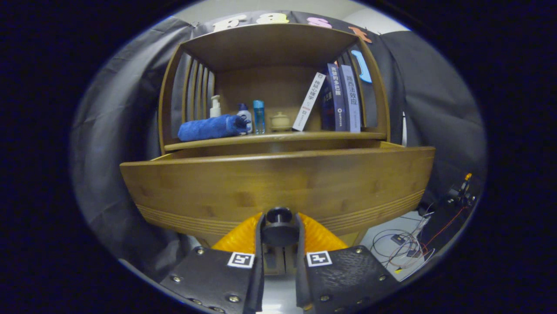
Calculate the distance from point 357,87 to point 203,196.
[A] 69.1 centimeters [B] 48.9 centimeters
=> B
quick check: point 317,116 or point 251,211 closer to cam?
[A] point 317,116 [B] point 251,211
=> B
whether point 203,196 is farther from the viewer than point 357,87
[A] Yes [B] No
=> B
